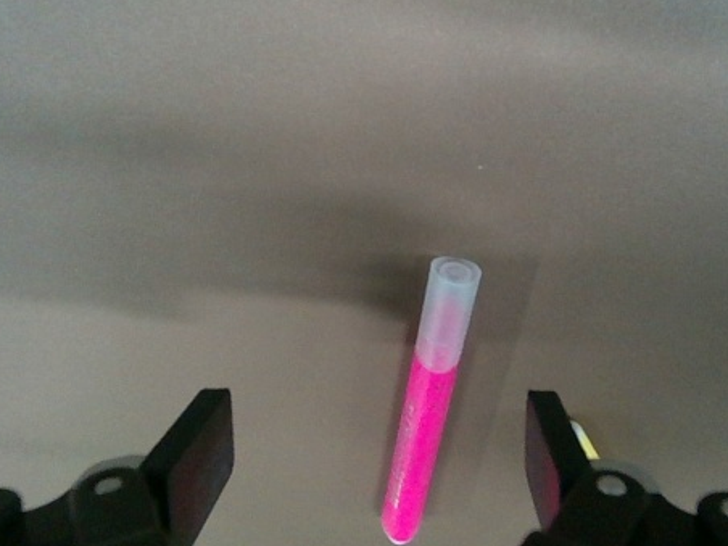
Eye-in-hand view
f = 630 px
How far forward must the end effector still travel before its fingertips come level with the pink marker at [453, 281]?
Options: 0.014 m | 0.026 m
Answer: 0.026 m
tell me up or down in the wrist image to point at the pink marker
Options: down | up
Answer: up
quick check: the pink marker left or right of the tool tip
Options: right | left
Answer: right
